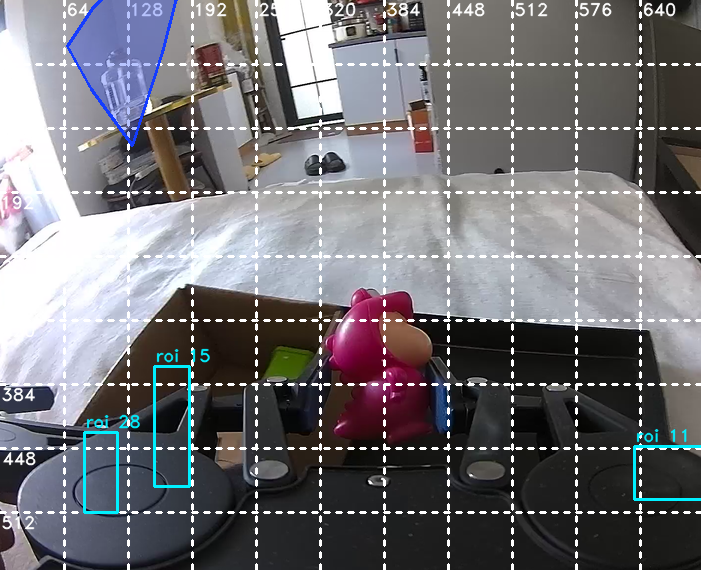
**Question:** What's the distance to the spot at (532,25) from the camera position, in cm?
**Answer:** 97.8 centimeters

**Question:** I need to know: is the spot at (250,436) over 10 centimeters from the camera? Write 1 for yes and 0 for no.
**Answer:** 0

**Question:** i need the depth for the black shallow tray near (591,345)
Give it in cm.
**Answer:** 24.4 centimeters

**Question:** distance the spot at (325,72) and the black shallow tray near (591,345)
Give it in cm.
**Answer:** 311.5 centimeters

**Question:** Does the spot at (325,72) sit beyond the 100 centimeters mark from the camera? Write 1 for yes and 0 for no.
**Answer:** 1

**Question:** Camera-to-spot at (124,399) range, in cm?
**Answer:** 22.0 centimeters

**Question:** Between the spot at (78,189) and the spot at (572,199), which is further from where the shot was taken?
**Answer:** the spot at (78,189)

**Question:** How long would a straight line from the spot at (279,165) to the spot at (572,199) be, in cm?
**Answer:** 213.4 centimeters

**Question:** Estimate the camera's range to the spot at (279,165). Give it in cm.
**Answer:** 231.6 centimeters

